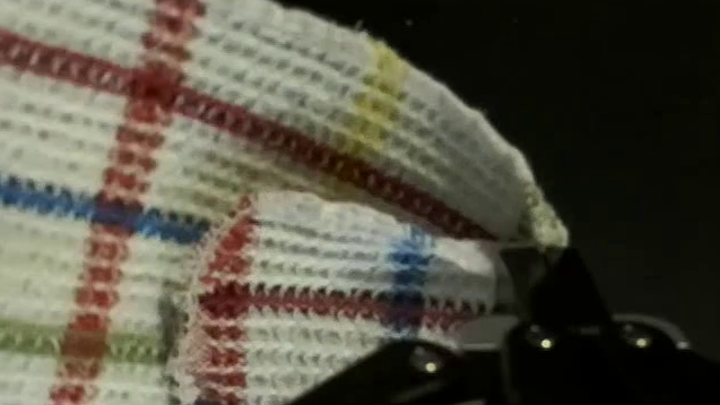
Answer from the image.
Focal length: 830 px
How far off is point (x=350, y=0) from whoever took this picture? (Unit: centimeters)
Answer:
Point (x=350, y=0) sits about 20.5 centimeters away.
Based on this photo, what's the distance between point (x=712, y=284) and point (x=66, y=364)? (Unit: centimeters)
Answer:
Close to 22.0 centimeters.
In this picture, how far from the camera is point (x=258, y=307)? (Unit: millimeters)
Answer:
Estimated at 169 millimeters.
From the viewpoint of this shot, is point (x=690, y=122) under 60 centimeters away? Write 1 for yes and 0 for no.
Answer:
1
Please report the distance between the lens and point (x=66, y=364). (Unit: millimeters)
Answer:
169 millimeters, roughly.
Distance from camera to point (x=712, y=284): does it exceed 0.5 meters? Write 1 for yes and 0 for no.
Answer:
0
